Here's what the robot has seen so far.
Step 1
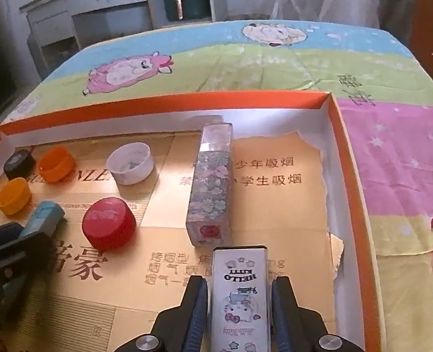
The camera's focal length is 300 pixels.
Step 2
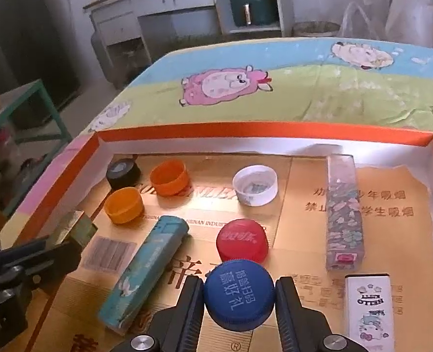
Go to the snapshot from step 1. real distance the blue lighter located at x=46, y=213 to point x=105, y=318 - 7.7 centimetres
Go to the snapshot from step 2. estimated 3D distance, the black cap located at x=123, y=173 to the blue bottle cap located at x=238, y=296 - 17.4 centimetres
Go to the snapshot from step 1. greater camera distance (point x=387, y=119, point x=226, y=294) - Point x=387, y=119
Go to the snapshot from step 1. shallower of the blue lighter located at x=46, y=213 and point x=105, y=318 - Point x=105, y=318
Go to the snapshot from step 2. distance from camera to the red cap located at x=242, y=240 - 16.6 centimetres
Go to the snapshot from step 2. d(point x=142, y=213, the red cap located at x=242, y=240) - 9.2 centimetres
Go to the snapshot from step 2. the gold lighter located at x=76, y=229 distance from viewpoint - 17.6 centimetres
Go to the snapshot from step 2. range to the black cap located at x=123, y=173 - 25.1 centimetres
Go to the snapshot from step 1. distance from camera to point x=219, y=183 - 15.1 centimetres
